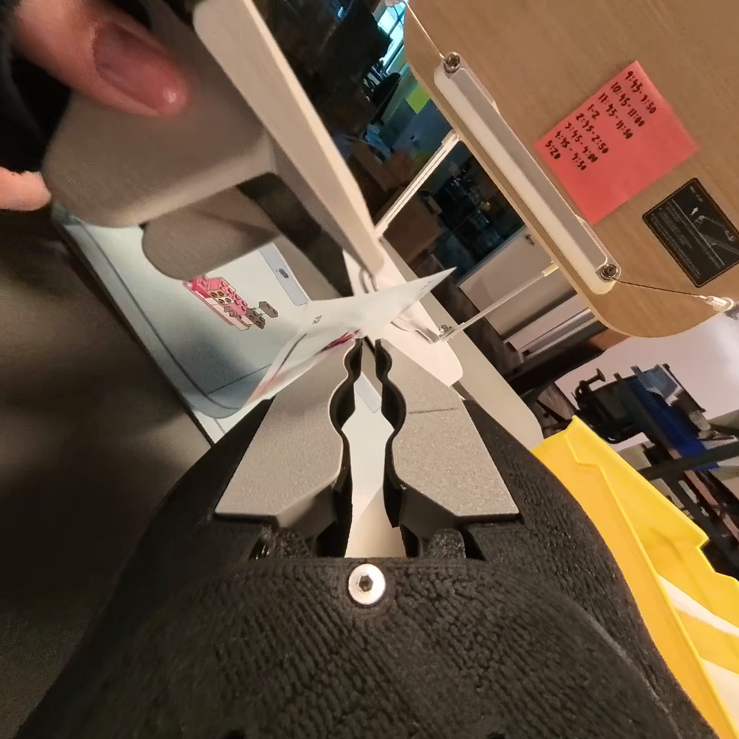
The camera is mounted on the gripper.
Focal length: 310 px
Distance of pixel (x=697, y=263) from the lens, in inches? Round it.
Somewhere near 9 inches.
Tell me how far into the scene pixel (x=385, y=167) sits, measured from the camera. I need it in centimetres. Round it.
Roughly 262 centimetres from the viewpoint.
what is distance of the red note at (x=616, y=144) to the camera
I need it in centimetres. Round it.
Approximately 23 centimetres.
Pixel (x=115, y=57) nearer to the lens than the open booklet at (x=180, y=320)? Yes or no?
yes
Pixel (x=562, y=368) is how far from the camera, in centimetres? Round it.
Looks like 258 centimetres.
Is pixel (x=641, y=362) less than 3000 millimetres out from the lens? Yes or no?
no
